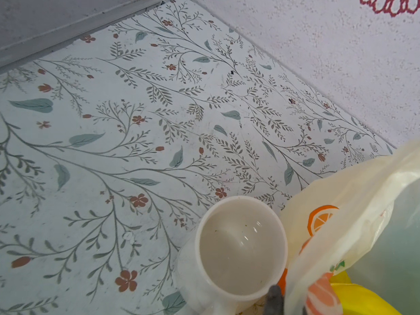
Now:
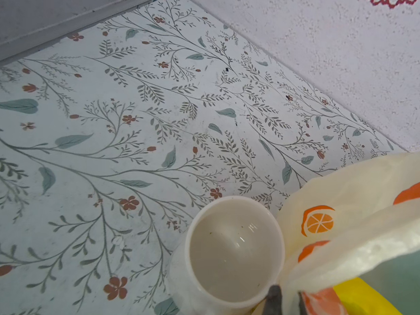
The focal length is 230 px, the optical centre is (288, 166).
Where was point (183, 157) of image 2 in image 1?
[190, 157]
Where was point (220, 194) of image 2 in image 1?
[225, 194]
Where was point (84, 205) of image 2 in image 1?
[96, 201]
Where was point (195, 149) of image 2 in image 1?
[201, 150]
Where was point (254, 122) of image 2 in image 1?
[258, 124]
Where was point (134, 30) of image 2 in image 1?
[143, 33]
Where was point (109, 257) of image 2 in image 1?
[120, 252]
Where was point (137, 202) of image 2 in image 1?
[146, 200]
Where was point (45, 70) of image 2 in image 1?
[59, 70]
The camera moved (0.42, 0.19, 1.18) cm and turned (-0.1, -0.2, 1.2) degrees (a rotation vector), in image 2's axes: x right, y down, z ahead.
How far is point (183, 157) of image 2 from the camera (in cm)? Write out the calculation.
Same point in image 1: (190, 157)
Lens distortion: small
With the camera's turn undone = (190, 157) rotated by (0.1, 0.2, -1.2) degrees = (191, 159)
Shift in x = 191 - 183 = 8 px, too small to triangulate
Estimated depth ≈ 29.1 cm
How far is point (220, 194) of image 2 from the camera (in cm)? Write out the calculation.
Same point in image 1: (225, 194)
Lens distortion: small
With the camera's turn undone = (225, 194) rotated by (0.1, 0.2, -1.2) degrees = (226, 195)
Shift in x = 226 - 220 = 6 px, too small to triangulate
Estimated depth ≈ 28.8 cm
